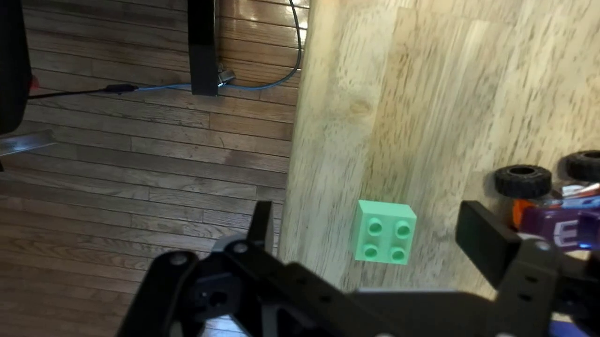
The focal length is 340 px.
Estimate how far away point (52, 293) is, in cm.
141.6
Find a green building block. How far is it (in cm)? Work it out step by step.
Location: (384, 219)
Edge pixels: (380, 262), (386, 203)
Span in the image = √((386 − 380)² + (262 − 203)²) = 59 px
True span ≈ 3.6 cm
Distance from the camera = focal length × true span ÷ span in the image = 340 × 3.6 ÷ 59 = 20.7 cm
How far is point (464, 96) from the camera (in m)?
0.20
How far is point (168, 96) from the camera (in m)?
1.13
